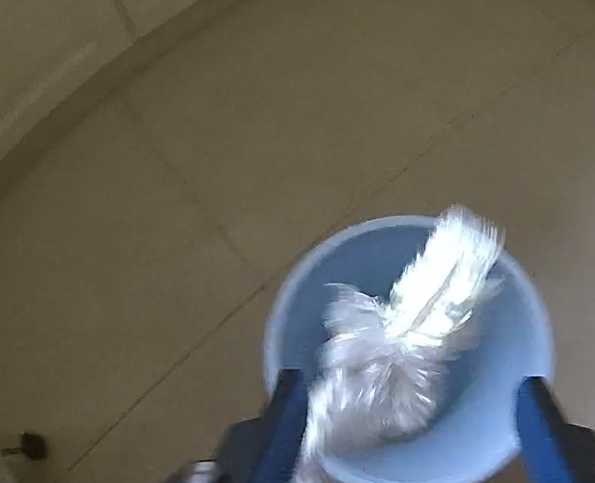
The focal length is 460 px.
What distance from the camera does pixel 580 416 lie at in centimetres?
49.2

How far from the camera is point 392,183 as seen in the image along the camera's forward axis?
0.610 m

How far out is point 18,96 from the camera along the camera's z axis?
2.017ft

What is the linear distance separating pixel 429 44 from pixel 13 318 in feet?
2.501

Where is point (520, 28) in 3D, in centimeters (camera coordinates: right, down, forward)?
(35.6, -37.1, 67.9)

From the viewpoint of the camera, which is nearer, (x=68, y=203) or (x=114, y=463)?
(x=114, y=463)

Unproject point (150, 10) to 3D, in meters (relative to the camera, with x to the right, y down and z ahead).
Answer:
(-0.250, -0.358, 0.663)

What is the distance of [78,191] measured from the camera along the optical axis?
666 mm

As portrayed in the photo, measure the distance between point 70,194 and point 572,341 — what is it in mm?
742

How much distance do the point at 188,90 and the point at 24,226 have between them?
0.333 m

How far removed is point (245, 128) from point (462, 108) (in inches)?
12.19

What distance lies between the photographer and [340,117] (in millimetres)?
648

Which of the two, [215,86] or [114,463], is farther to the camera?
[215,86]

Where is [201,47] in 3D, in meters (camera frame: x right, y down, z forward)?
(-0.167, -0.310, 0.714)

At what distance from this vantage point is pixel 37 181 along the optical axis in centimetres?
68.3

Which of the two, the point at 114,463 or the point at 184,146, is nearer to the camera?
the point at 114,463

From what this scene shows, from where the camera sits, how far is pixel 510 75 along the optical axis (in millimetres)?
648

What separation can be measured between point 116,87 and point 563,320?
753 millimetres

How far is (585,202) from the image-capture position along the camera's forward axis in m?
0.575

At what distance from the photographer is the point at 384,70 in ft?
2.190

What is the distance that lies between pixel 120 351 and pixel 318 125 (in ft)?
1.333
